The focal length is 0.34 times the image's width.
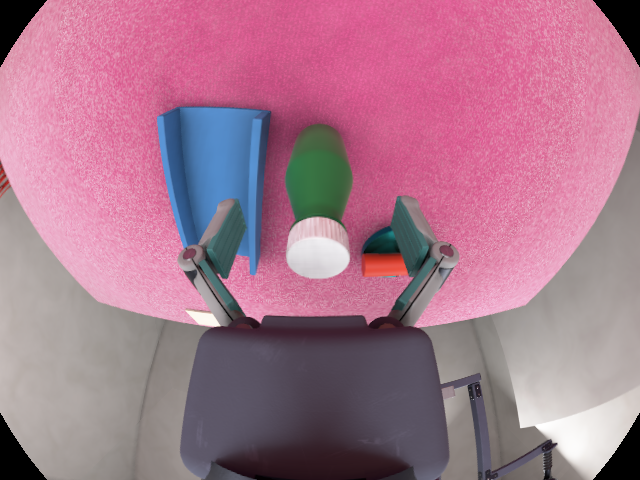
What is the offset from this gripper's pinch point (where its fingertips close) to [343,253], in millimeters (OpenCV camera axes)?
(13, 25, -25)

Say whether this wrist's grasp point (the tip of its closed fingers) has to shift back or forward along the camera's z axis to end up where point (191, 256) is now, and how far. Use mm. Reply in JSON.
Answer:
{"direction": "back", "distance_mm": 44}

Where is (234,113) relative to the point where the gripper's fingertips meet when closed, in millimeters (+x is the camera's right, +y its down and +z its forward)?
(-91, -118, 62)

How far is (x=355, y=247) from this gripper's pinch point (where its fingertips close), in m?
0.23

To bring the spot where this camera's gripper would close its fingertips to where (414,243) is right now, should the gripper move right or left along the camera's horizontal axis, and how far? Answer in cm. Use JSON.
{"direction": "right", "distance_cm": 4.9}

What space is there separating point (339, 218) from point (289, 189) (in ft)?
0.15

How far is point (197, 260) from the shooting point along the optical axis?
0.296ft

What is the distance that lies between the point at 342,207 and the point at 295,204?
0.03 metres

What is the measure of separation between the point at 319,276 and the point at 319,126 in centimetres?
15.9

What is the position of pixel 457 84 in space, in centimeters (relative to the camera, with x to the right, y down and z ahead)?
(15.5, -17.6, 16.9)

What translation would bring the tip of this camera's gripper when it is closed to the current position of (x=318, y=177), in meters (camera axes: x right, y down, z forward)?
(0.000, -0.022, 0.004)

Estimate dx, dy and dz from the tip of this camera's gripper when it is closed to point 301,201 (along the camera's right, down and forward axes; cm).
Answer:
(-1.0, -0.5, -0.2)

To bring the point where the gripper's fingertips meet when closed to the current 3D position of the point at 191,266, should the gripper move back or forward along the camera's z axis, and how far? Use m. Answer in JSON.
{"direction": "back", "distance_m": 0.047}

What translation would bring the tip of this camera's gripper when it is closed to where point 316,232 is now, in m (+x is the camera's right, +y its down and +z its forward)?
(0.000, 0.015, -0.029)

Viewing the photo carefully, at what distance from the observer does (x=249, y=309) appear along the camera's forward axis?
516 millimetres

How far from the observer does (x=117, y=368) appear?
1.39m

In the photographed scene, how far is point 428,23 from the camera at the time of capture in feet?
0.41

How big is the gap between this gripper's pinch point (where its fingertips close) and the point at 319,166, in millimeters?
33

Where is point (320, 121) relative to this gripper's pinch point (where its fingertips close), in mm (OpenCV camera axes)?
(2, -111, 80)

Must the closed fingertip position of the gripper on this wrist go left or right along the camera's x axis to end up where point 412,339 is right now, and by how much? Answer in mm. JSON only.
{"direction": "right", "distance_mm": 26}
